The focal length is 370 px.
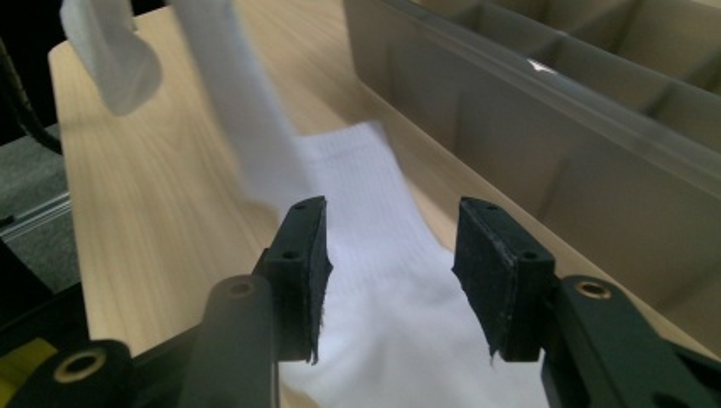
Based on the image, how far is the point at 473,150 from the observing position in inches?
7.70

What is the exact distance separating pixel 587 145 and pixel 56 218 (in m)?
1.405

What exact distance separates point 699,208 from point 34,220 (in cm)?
146.4

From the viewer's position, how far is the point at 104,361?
5.4 cm

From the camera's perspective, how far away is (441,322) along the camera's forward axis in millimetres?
159

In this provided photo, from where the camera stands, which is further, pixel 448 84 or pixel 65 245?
pixel 65 245

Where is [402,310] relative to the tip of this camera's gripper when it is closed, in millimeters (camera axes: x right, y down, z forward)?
(10, 41, 52)

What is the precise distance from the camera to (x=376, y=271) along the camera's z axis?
177 millimetres

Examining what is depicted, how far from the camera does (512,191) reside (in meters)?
0.187

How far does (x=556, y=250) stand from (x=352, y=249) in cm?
9.7

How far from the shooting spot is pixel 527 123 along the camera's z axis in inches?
5.94

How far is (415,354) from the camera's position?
0.497 feet

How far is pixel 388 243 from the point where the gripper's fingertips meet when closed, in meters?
0.075

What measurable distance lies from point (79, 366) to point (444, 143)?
0.197 metres

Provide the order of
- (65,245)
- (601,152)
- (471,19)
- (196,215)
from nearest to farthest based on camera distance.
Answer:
(601,152)
(196,215)
(471,19)
(65,245)

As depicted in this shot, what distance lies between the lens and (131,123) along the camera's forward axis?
0.892 ft

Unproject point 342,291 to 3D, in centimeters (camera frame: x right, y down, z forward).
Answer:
(-0.8, 4.1, 17.2)

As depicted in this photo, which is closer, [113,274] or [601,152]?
[601,152]

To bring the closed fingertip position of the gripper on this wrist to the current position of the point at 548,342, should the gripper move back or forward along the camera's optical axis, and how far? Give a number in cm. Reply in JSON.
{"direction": "back", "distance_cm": 4.2}

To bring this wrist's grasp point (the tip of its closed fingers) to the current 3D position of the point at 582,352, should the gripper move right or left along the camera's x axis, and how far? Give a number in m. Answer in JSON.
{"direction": "right", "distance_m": 0.025}

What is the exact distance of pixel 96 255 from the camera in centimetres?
19.9

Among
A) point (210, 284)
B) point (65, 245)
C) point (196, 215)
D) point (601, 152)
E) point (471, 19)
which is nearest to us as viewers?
point (601, 152)

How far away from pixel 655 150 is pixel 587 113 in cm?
2.2

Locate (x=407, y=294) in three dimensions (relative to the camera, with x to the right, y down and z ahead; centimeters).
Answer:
(2.2, 4.2, 16.8)

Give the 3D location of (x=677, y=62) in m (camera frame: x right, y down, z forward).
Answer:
(0.190, -0.085, 0.220)

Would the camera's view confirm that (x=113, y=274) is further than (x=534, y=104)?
Yes

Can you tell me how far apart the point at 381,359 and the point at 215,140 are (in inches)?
7.07
